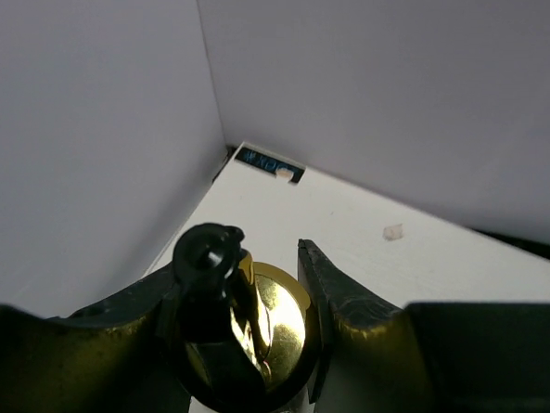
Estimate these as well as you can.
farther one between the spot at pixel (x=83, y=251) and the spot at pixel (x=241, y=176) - the spot at pixel (x=241, y=176)
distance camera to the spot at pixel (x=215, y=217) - 51.9 centimetres
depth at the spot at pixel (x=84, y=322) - 6.1 centimetres
